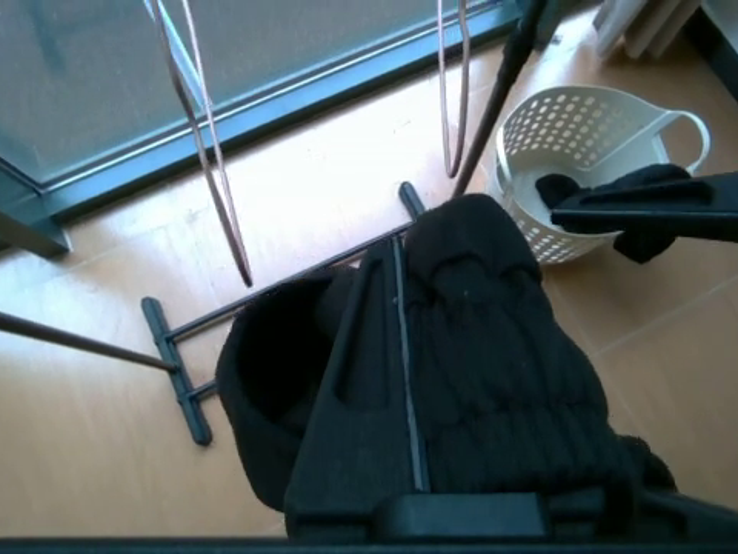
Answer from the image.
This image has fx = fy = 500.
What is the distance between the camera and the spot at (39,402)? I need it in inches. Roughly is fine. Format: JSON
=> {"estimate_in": 48}
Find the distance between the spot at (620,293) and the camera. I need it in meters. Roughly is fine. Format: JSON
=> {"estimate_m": 1.34}
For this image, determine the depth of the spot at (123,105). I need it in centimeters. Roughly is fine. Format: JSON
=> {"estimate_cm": 116}
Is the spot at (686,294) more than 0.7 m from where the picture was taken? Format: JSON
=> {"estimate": true}
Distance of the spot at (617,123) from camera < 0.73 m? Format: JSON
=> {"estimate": false}
